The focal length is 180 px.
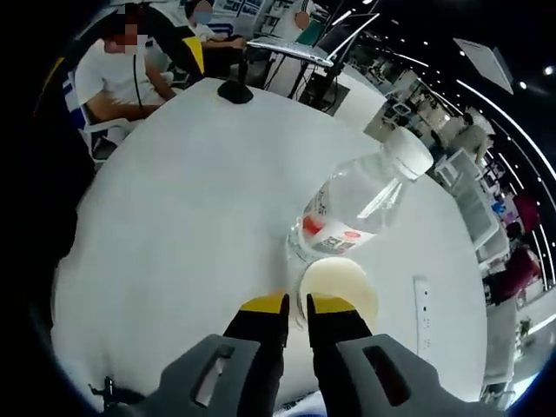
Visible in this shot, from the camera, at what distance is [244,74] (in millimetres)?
1265

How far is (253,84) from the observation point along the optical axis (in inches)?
63.29

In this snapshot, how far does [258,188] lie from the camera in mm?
256

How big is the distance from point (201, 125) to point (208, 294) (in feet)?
0.933

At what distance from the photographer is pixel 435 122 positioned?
2.648m

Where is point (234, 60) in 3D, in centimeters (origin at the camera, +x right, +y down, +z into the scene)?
(-51.3, -131.3, 111.8)

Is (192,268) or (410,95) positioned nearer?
(192,268)

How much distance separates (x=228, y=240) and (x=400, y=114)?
15.291ft

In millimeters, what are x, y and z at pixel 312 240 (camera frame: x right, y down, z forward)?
(16, 24, 155)

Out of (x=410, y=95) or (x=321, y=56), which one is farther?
(x=410, y=95)

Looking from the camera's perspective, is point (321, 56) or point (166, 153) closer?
point (166, 153)

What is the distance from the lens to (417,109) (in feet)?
10.807

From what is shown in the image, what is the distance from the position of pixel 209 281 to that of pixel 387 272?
261mm

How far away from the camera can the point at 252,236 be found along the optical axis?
0.215 metres

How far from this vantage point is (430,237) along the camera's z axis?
0.381 m

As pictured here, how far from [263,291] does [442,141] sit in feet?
12.524

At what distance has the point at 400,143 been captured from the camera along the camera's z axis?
90 millimetres

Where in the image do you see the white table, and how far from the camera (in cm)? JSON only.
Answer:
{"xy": [174, 217], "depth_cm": 18.6}
